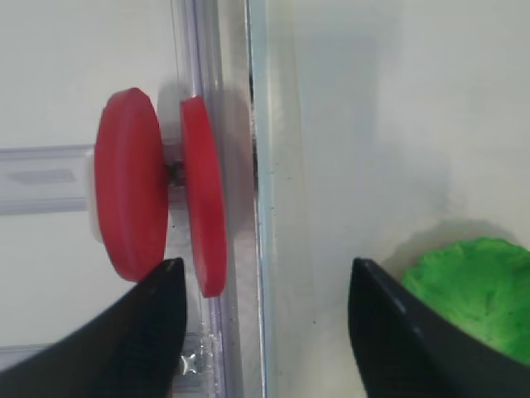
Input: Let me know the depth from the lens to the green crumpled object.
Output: Approximately 21.3 cm
